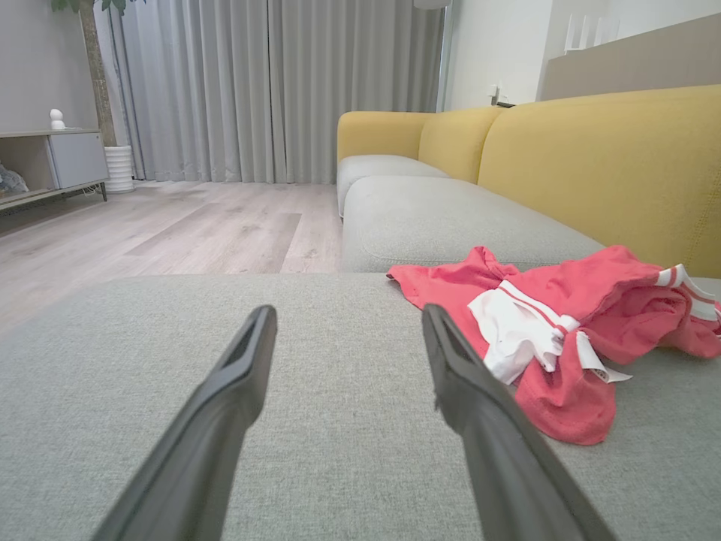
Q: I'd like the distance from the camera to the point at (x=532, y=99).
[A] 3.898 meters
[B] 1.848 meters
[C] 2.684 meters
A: B
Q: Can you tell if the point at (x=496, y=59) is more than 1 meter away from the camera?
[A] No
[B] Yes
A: B
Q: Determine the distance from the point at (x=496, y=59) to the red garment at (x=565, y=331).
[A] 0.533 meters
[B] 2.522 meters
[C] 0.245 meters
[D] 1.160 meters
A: B
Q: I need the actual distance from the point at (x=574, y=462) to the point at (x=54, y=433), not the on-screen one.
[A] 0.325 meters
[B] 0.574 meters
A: A
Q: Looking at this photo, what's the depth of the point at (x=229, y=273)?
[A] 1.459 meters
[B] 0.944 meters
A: A
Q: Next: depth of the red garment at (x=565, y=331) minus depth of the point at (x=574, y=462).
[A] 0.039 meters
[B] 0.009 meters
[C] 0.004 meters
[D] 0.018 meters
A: A
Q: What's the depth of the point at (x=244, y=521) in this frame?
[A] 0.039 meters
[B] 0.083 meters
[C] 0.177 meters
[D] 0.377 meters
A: C
